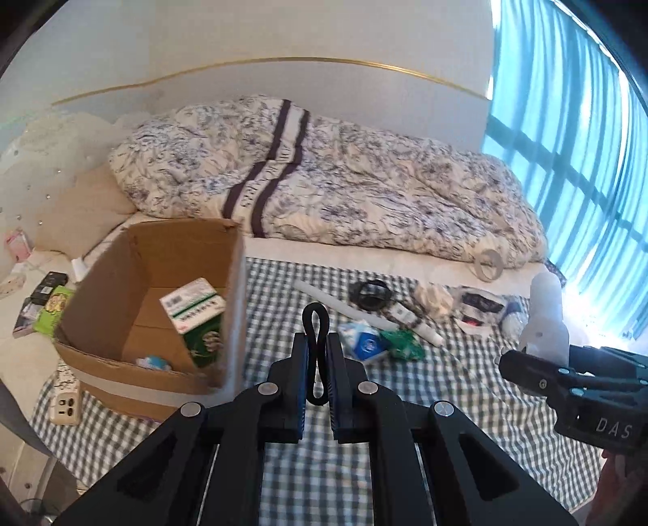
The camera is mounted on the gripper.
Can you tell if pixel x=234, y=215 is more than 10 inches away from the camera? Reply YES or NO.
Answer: YES.
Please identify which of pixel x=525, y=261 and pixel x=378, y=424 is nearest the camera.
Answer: Pixel x=378, y=424.
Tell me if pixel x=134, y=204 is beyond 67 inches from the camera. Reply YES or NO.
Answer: NO.
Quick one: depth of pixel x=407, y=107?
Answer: 38.8 inches.
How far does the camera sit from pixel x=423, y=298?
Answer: 17.4 inches.
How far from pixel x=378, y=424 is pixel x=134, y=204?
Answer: 38.0 inches.
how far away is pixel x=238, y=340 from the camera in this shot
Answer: 10.8 inches.
